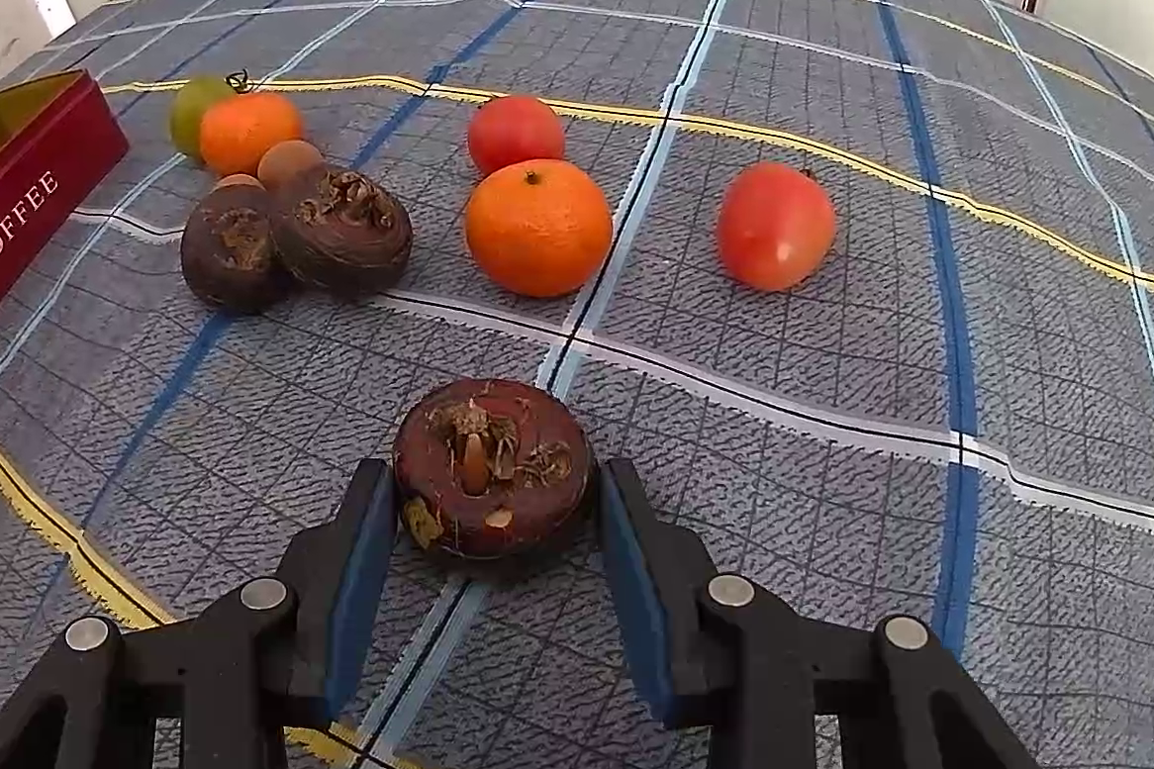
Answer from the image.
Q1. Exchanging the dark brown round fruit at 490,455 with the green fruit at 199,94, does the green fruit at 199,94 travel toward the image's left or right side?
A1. right

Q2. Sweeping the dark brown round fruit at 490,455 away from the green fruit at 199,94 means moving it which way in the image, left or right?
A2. right

